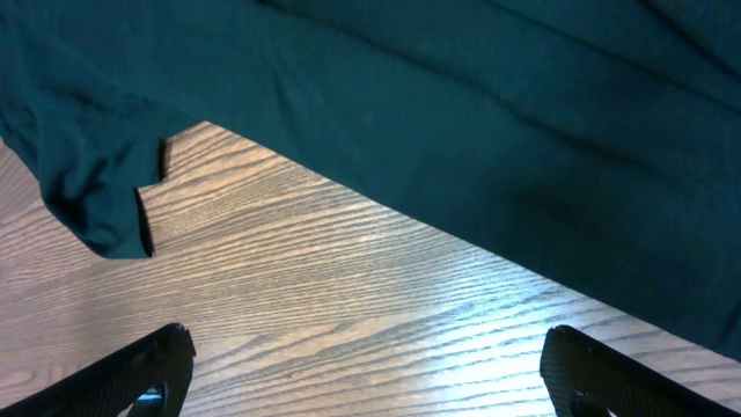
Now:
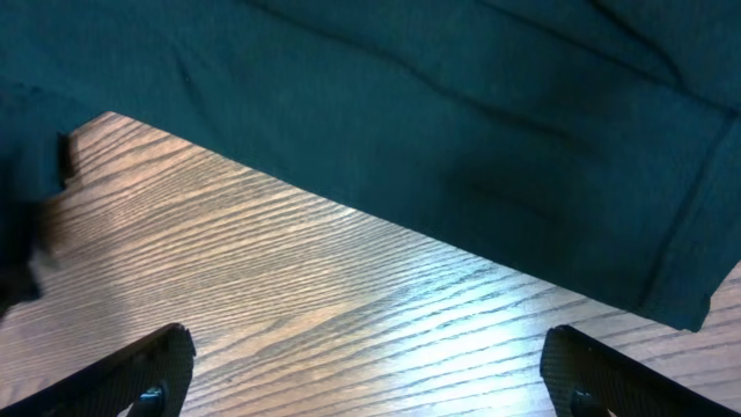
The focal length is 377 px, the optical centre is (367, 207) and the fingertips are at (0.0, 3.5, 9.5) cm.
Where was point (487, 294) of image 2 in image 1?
[553, 317]
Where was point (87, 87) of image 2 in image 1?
[192, 100]
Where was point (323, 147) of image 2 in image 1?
[401, 165]
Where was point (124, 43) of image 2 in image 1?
[230, 64]
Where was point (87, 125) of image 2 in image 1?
[184, 132]
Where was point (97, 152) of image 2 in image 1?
[190, 157]
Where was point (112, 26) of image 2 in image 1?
[221, 49]
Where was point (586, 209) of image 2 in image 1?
[663, 240]
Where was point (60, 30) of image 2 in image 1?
[176, 51]
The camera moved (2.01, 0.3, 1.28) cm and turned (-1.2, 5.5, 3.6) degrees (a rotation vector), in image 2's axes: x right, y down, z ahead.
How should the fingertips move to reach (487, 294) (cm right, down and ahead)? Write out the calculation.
In image 1: (553, 317)
Lens distortion: small
Corrected for the turn = (553, 317) rotated by (1.2, -5.5, -3.6) degrees = (515, 294)
Disparity in x = 515 - 487 = 28 px
Pixels from centre = 515 - 367 = 148 px
Depth = (focal length × move right - pixels from centre × move ahead) / disparity = (377 × 2.01 - 148 × 1.28) / 28 = (757.77 - 189.44) / 28 = 568.33 / 28 = 20.3 cm
Right of the camera = (x - centre x) × depth / focal length = (487 - 367) × 20.3 / 377 = 6.5 cm
Down from the camera = (y - centre y) × depth / focal length = (294 - 207) × 20.3 / 377 = 4.7 cm
From the fingertips = (right, down, depth) - fingertips = (6.5, 4.7, 20.3) - (0.0, 3.5, 9.5) = (6.5, 1.2, 10.8) cm
Would closing now pinch that exact spot? no
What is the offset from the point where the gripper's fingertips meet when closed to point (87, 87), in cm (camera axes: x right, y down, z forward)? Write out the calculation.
In image 1: (192, 100)
Lens distortion: small
Corrected for the turn = (192, 100) rotated by (1.2, -5.5, -3.6) degrees = (137, 99)
Disparity in x = 137 - 87 = 50 px
Pixels from centre = 137 - 367 = -230 px
Depth = (focal length × move right - pixels from centre × move ahead) / disparity = (377 × 2.01 - (-230) × 1.28) / 50 = (757.77 - (-294.4)) / 50 = 1052.17 / 50 = 21.0 cm
Right of the camera ≈ -15.8 cm
Down from the camera ≈ -6.8 cm
From the fingertips = (right, down, depth) - fingertips = (-15.8, -6.8, 21.0) - (0.0, 3.5, 9.5) = (-15.8, -10.3, 11.5) cm
Would closing now pinch that exact spot? no
